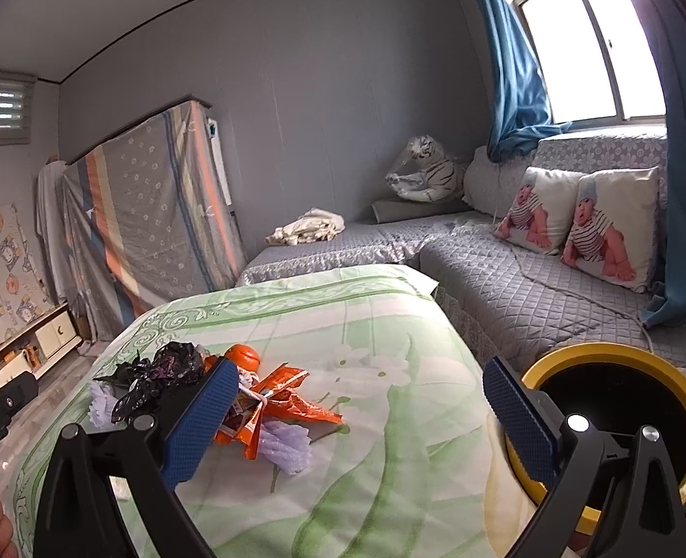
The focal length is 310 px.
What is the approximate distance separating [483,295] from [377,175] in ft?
5.796

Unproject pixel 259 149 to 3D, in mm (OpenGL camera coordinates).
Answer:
(-689, 1041, -2247)

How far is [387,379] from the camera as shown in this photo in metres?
0.337

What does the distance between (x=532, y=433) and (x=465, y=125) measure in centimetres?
268.3

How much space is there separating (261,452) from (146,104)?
305.2cm

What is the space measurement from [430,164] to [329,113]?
2.963 ft

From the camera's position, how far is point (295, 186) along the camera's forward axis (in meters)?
2.346

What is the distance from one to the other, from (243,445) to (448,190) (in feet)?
7.240

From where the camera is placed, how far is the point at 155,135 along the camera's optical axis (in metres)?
1.692

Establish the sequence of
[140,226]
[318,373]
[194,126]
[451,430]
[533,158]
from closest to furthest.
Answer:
[451,430], [318,373], [533,158], [194,126], [140,226]

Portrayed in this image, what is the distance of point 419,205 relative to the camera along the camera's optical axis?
2.102 meters

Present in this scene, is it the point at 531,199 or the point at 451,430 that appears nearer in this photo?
the point at 451,430

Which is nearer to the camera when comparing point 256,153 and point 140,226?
point 140,226

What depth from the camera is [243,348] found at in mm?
422

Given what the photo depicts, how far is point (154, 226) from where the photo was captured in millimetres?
1893

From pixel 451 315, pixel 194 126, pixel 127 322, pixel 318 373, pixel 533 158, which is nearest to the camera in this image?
pixel 318 373

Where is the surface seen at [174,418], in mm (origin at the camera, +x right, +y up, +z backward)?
(-48, -39, -69)

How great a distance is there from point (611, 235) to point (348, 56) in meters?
2.316

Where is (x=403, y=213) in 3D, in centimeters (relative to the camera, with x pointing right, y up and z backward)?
(42.7, 46.5, -211.0)

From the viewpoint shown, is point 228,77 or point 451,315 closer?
point 451,315

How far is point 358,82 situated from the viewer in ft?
6.854

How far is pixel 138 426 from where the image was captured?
0.062 m

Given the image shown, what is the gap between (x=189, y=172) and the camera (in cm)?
179.2
